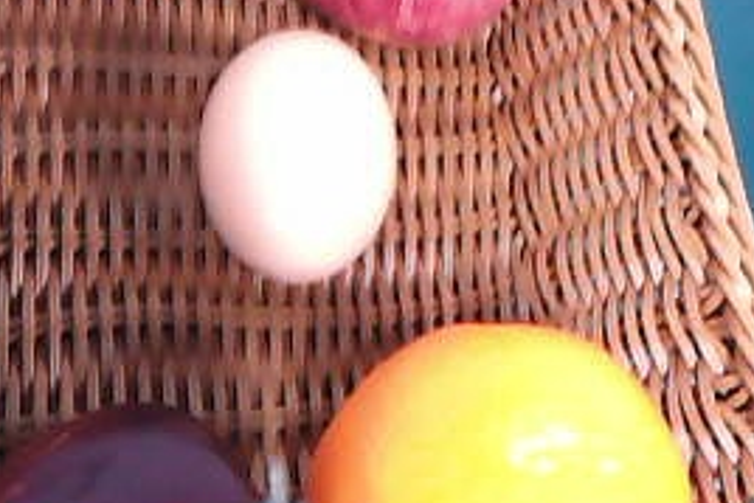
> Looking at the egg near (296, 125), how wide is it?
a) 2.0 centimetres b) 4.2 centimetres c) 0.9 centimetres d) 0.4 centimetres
b
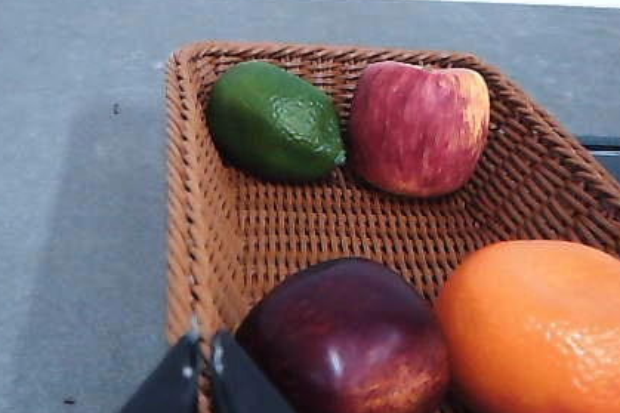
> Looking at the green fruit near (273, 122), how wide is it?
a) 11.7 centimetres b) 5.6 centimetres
b
